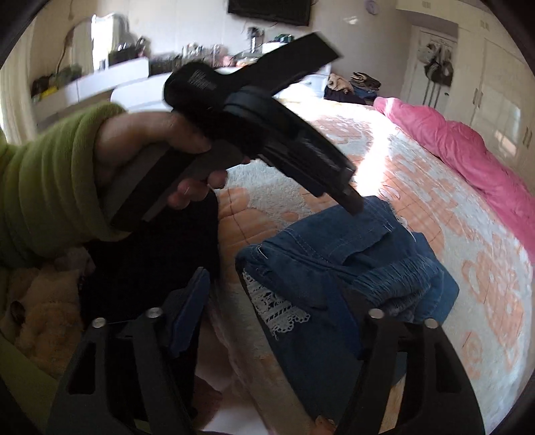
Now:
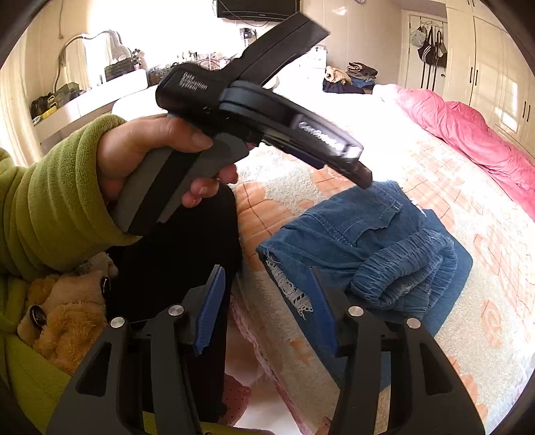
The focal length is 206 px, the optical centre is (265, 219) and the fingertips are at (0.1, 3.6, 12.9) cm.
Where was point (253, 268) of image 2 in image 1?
[229, 279]
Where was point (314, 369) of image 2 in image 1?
[282, 389]
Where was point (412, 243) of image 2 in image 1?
[404, 267]
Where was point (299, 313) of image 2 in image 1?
[271, 333]
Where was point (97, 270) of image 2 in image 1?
[75, 269]
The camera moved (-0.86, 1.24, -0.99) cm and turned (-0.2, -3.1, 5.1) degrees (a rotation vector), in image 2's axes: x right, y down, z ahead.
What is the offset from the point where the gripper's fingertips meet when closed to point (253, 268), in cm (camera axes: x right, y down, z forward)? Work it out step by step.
Match in image 1: (229, 279)
Lens distortion: too large to triangulate
Depth ~ 23.1 cm
Right of the camera = (x - centre x) * depth / focal length = (253 - 265) * 23.1 / 206 = -1.3 cm
Down from the camera = (y - centre y) * depth / focal length = (268 - 219) * 23.1 / 206 = 5.5 cm
Offset = (right, down, depth) - fingertips = (-1.3, 5.5, 23.1) - (0.1, 3.6, 12.9) = (-1.4, 1.9, 10.2) cm
Would closing now pinch that exact spot? no
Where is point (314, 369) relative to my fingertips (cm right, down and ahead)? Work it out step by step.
Match in image 1: (282, 389)
Lens distortion: too large to triangulate
Depth ~ 13.2 cm
Right of the camera ~ 4.0 cm
Down from the camera ~ 12.3 cm
Offset = (right, down, depth) - fingertips = (4.0, 12.3, 13.2) - (0.1, 3.6, 12.9) = (3.9, 8.7, 0.3) cm
Would closing now pinch that exact spot? no
